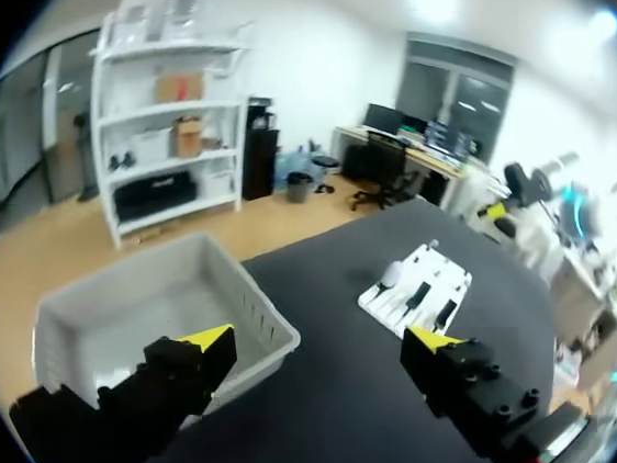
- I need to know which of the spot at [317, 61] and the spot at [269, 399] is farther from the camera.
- Depth comparison of the spot at [317, 61] and the spot at [269, 399]: the farther is the spot at [317, 61].
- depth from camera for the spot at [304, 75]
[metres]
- The spot at [304, 75] is at a depth of 2.1m.
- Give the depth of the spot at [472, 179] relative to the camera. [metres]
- The spot at [472, 179] is at a depth of 2.2m.
